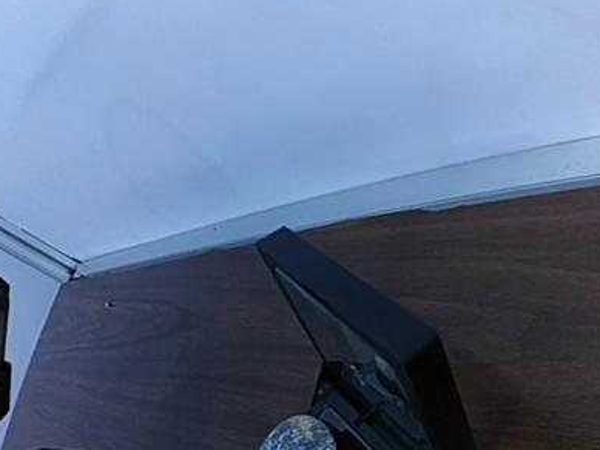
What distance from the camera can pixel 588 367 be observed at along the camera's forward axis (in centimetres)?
12.9

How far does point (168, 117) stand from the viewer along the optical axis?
28.7cm

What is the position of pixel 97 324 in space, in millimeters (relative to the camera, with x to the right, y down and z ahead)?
(-176, 81, 424)

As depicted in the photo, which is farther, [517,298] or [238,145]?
[238,145]

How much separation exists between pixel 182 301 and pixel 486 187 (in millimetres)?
200

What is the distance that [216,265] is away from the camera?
315 millimetres

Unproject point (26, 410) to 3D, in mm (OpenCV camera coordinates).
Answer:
(-293, 183, 476)

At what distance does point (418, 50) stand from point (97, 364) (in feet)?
1.086

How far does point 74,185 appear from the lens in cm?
42.0

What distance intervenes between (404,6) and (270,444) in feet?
0.548

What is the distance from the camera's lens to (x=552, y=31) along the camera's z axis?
0.157 m

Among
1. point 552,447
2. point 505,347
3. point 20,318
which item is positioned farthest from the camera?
point 20,318

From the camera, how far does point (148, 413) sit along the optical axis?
0.288 metres

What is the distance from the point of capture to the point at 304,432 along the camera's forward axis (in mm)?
175

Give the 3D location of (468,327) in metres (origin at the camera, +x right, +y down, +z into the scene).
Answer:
(0.056, 0.034, 0.167)

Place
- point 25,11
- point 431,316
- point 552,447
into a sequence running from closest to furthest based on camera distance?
1. point 552,447
2. point 431,316
3. point 25,11

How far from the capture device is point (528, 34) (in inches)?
6.41

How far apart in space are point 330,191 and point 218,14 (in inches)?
4.88

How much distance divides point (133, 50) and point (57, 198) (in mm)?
266

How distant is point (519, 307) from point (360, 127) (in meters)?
0.119

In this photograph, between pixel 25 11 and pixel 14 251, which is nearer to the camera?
pixel 25 11

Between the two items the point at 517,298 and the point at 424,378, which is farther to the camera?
the point at 517,298

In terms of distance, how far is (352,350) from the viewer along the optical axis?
12.8cm
